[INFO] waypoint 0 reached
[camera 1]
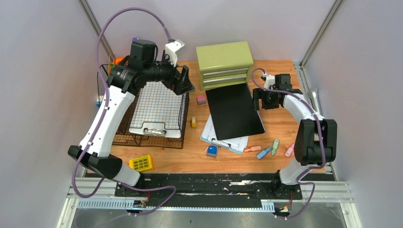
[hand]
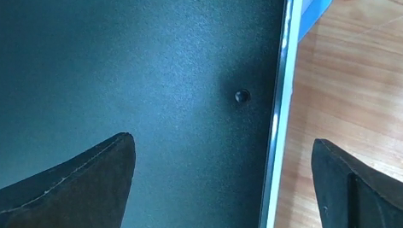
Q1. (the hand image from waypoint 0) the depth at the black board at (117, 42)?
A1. about 221 millimeters

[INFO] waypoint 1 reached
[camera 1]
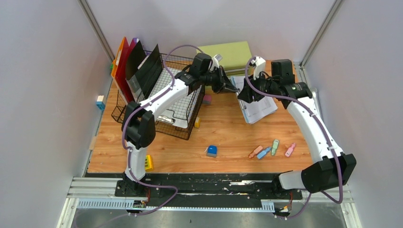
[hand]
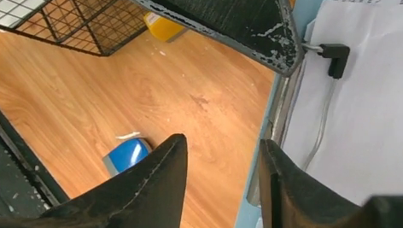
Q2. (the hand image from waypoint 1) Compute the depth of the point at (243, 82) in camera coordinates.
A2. about 403 millimeters

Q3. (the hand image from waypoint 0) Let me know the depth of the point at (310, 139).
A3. about 213 millimeters

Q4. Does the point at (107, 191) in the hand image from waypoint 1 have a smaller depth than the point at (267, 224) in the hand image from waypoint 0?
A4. yes

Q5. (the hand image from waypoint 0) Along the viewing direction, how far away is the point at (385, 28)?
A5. about 182 millimeters

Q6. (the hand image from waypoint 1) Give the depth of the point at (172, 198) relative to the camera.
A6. about 127 millimeters

